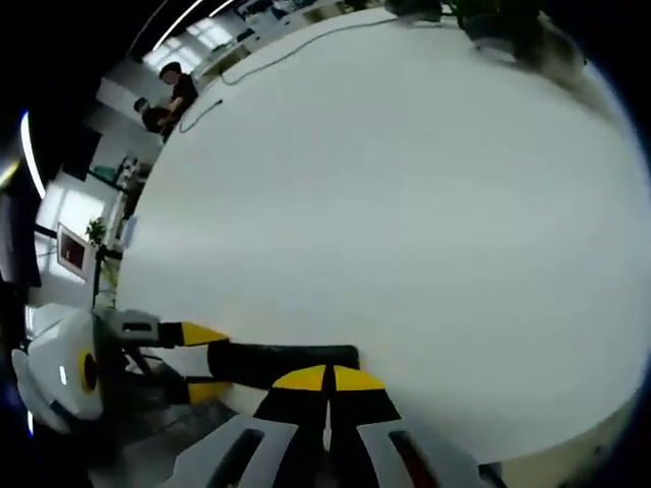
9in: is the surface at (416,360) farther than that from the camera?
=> Nope.
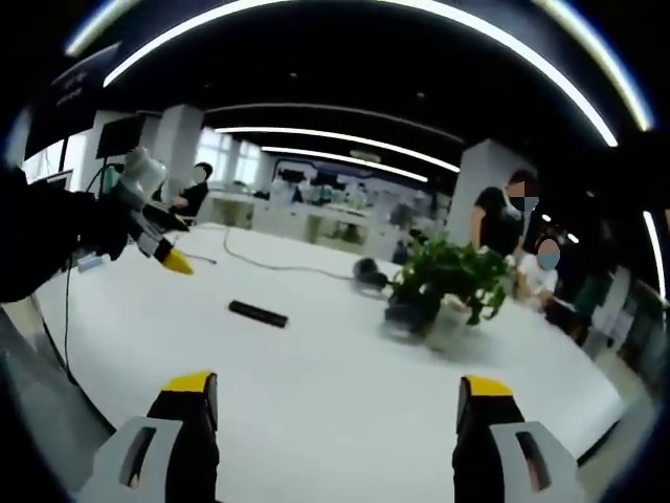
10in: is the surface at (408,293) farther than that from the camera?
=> Yep.
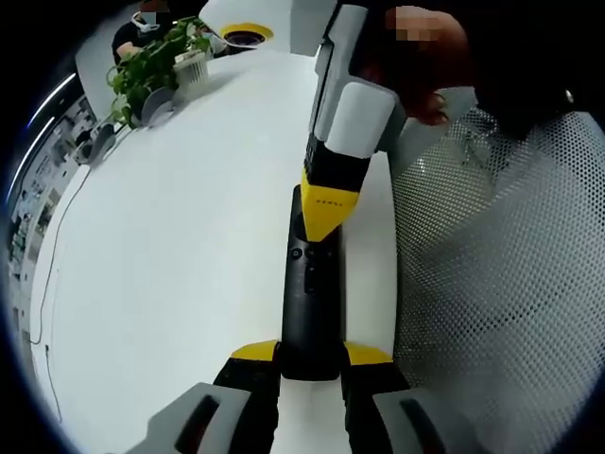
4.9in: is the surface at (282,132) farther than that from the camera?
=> Yep.
